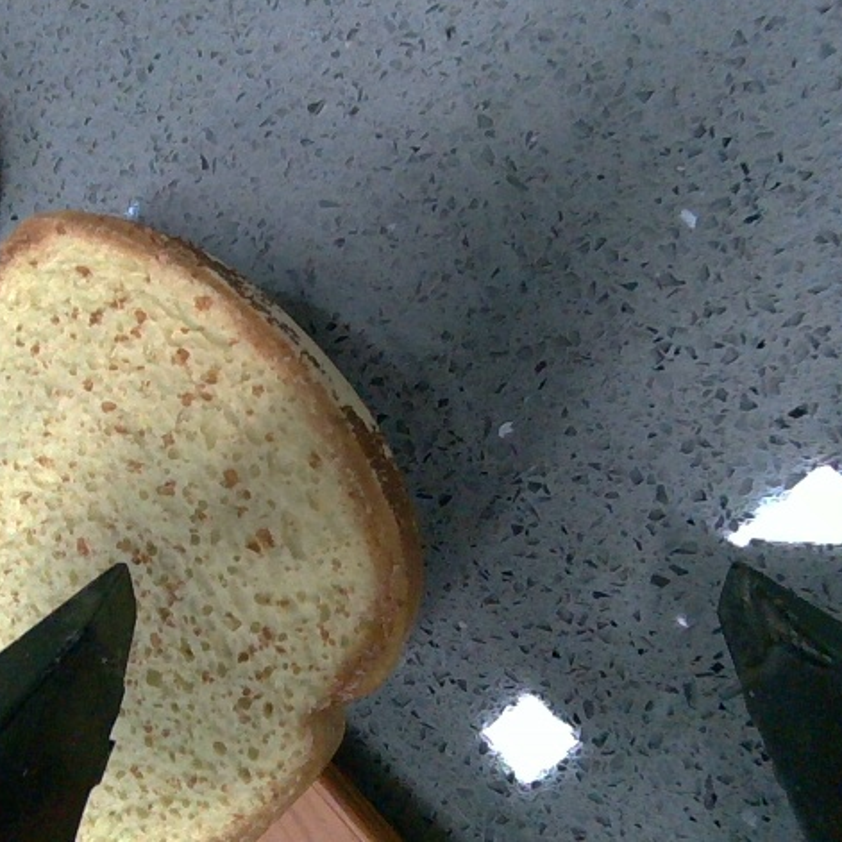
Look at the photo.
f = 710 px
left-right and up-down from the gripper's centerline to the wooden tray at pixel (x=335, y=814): 0.01 meters to the left; 0.06 meters down.
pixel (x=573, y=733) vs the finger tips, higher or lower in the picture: Lower.
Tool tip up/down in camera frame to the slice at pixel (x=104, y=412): Up.
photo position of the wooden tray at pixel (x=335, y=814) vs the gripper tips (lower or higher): Lower.
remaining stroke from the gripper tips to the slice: 0.03 meters.
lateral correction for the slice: Left.
